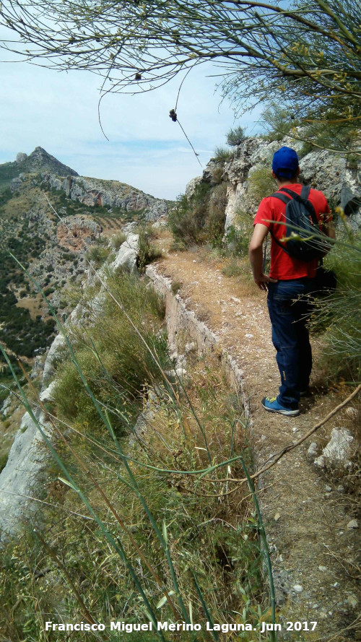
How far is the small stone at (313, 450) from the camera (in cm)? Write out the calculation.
Edge pixels: (316, 442), (310, 460)
Actual span ≈ 12.5 cm
Apparent span = √((316 - 310)² + (460 - 442)²) = 19 px
Focal length ≈ 360 px
Distance from the camera = focal length × actual span / apparent span = 360 × 12.5 / 19 = 236.8 cm
